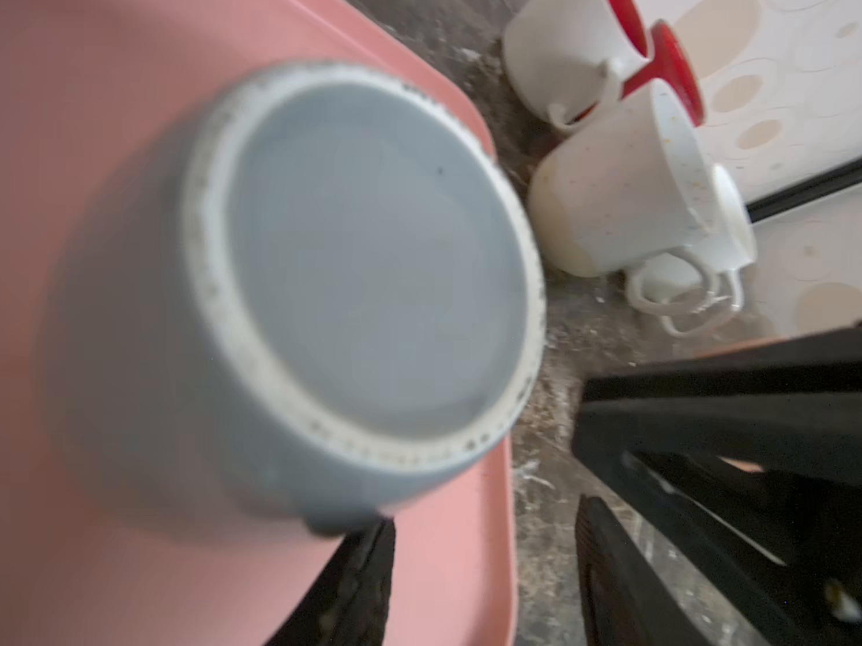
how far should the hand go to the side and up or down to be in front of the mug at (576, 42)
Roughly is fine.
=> right: 6 centimetres and up: 12 centimetres
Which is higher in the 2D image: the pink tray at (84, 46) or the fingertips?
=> the pink tray at (84, 46)
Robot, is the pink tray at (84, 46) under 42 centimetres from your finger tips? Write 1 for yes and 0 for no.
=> 1
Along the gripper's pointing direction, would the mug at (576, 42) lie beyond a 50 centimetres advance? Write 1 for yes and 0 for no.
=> 0
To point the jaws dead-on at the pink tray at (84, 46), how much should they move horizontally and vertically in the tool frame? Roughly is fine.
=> left: 12 centimetres and up: 10 centimetres
